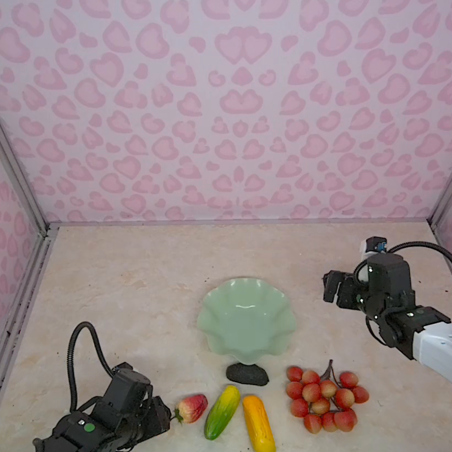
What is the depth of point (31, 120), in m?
1.010
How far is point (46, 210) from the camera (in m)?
1.235
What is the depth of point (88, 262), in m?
1.157
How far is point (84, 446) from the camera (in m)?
0.574
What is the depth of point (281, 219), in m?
1.265
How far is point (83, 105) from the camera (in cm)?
98.4
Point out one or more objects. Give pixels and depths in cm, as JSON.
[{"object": "fake red grape bunch", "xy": [326, 400], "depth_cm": 86.8}]
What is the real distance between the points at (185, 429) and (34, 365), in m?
0.387
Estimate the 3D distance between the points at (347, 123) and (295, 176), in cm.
19.5
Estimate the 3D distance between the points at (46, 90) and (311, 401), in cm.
91.3
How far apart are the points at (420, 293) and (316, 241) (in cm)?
30.3
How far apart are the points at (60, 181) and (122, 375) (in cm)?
69.2
